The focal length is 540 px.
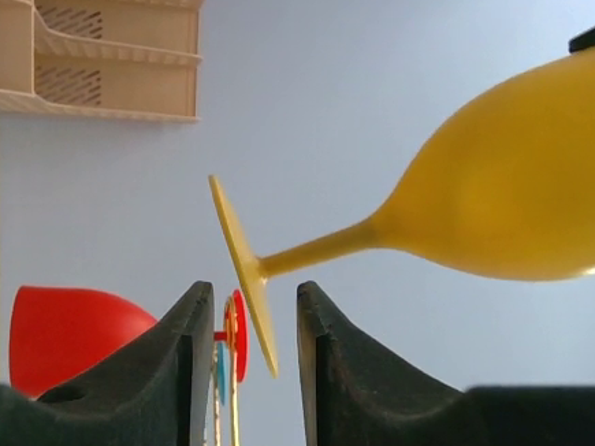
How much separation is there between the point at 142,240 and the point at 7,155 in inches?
8.76

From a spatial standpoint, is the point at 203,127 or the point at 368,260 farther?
the point at 368,260

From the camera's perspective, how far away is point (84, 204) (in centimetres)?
76.3

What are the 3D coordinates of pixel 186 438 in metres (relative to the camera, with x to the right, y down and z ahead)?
(-0.018, 0.035, 0.086)

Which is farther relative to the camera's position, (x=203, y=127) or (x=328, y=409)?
(x=203, y=127)

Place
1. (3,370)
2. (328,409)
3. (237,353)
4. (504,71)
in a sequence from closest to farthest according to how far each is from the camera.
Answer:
(328,409) → (237,353) → (3,370) → (504,71)

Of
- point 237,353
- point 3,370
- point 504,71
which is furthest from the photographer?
point 504,71

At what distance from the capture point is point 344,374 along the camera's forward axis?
0.273 ft

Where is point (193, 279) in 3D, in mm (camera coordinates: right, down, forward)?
(-163, 89, 829)

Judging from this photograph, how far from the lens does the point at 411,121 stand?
0.910 m

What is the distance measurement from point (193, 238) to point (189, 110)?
7.63 inches

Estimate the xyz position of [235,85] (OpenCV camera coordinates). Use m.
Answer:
(-0.094, -0.208, 0.812)

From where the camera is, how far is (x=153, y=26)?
2.466 ft

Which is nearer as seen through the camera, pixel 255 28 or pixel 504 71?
pixel 255 28

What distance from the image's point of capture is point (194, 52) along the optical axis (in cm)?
77.1

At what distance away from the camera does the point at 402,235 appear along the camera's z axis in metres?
0.194

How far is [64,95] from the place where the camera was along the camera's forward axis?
72.5cm

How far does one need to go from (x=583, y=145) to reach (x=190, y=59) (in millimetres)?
622

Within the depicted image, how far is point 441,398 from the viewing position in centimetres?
7.1

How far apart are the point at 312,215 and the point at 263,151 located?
0.434 feet

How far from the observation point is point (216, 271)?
2.757 feet

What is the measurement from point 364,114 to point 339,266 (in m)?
0.249

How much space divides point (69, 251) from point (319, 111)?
43.8 centimetres
